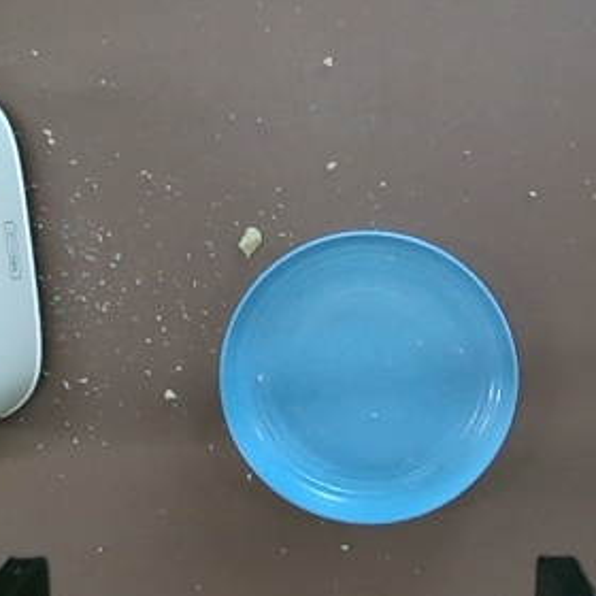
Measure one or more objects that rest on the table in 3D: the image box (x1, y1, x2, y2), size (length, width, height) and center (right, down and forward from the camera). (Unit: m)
- blue plate: [219, 232, 519, 524], [0.193, 0.193, 0.019], [0.048, 0.054, 0.561] m

